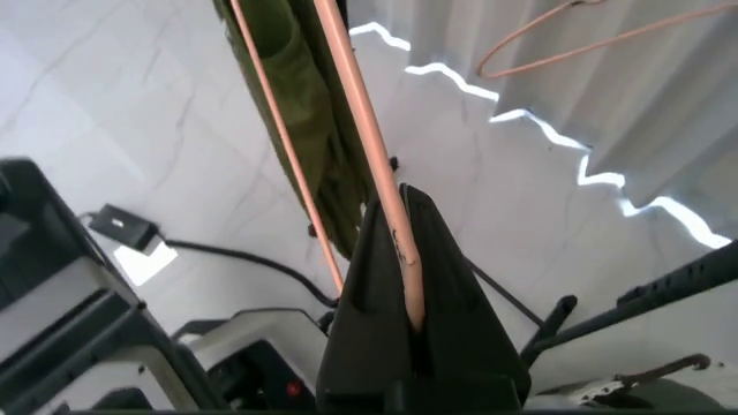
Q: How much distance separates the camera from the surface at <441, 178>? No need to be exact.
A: It's roughly 1.3 m from the lens.
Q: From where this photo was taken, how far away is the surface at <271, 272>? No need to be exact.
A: About 1.2 m.
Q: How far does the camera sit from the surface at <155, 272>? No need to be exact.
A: 1.2 m from the camera.
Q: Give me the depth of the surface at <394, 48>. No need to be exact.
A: Approximately 1.6 m.
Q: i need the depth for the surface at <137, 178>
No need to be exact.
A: It's 1.4 m away.
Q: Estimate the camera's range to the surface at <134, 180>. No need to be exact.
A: 1.4 m or so.
